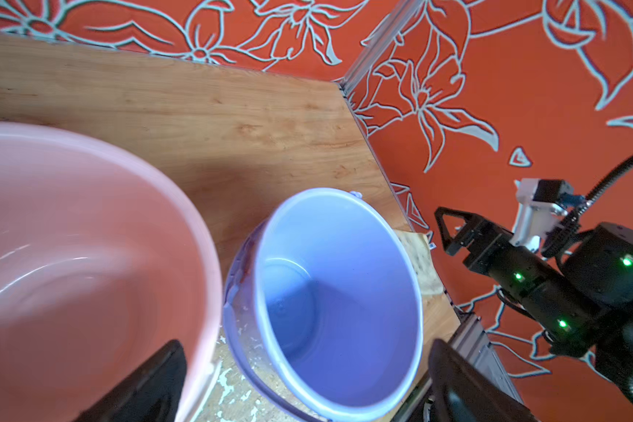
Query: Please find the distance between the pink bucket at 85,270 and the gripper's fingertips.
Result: It's 31.5cm.
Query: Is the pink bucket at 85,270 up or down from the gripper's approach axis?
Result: Go down.
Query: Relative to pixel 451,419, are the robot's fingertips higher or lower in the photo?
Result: In the photo, the robot's fingertips appear higher than pixel 451,419.
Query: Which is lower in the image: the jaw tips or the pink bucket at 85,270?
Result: The jaw tips are lower in the image.
